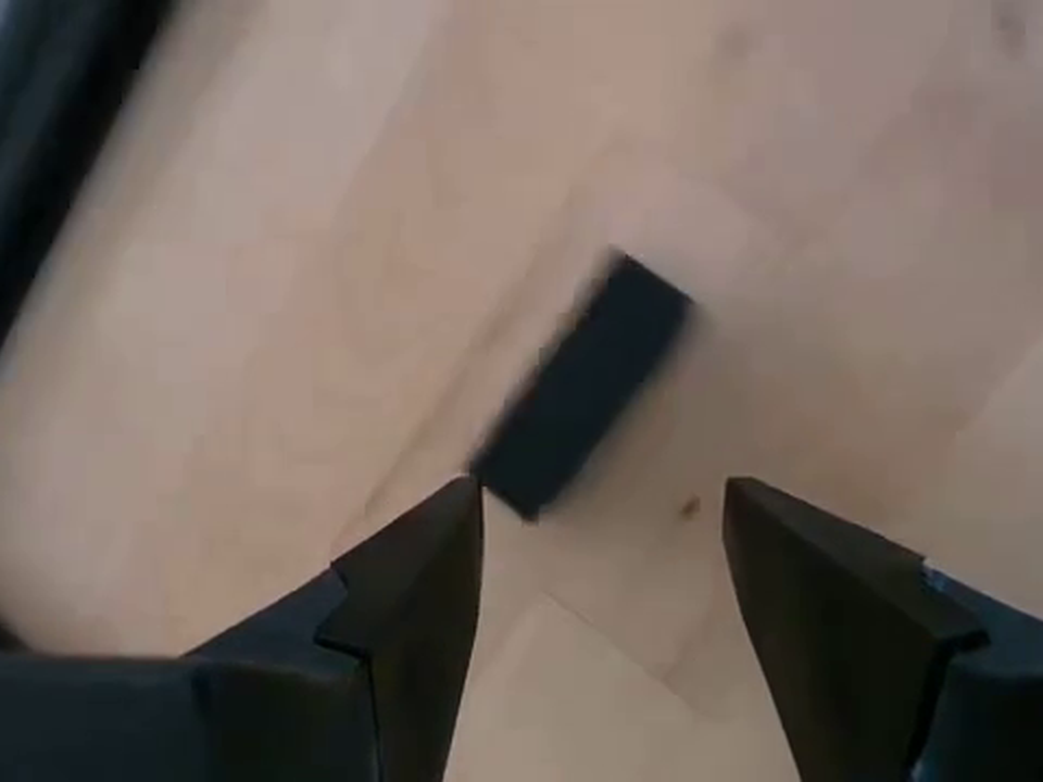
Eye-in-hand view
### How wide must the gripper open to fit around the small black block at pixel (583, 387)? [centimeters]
2.0

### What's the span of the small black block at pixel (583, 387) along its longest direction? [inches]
2.3

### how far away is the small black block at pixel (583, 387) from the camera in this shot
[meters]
0.145

